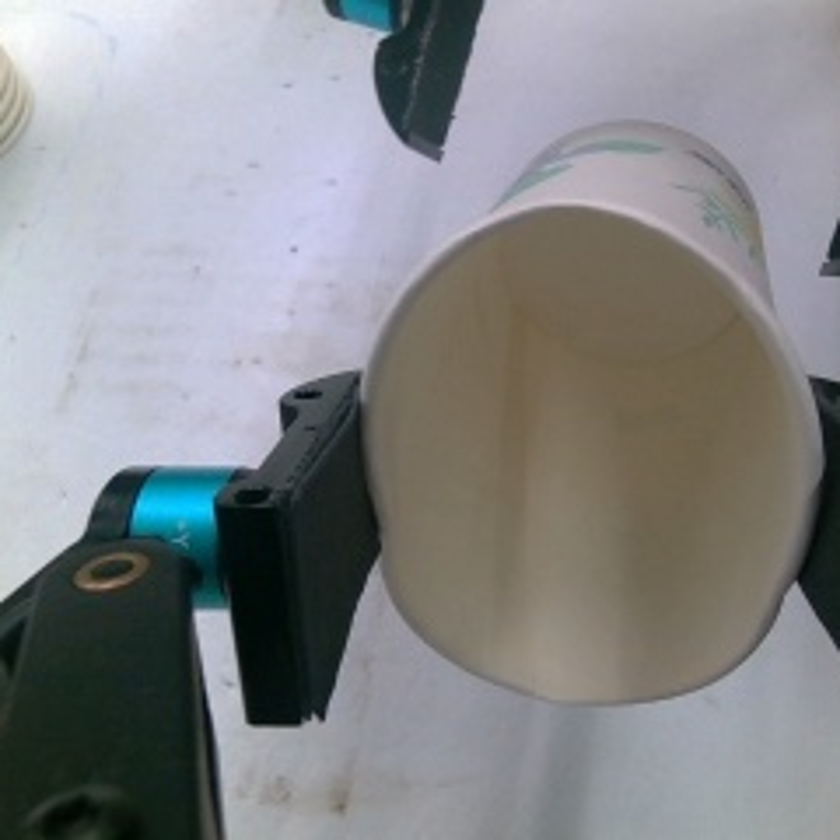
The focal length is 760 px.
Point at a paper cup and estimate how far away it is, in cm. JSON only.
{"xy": [593, 432], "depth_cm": 14.8}
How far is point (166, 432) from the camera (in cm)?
24.6
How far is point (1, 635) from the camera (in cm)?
7.1
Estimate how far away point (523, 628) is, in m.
0.111
